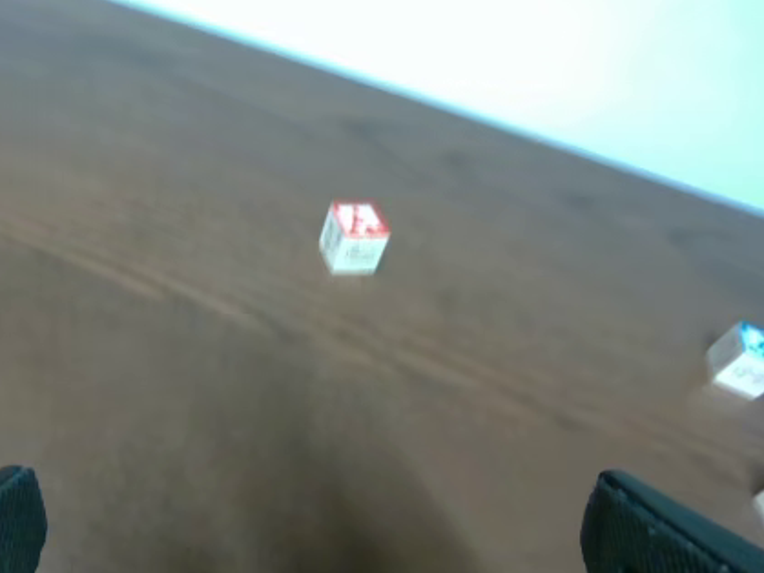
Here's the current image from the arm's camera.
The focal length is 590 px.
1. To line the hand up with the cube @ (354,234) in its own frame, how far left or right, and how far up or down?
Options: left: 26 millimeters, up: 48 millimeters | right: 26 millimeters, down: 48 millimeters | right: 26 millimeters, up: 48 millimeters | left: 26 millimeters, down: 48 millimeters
right: 26 millimeters, down: 48 millimeters
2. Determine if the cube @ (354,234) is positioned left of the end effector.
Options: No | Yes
No
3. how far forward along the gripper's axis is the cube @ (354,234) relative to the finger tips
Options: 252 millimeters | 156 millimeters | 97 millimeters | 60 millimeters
252 millimeters
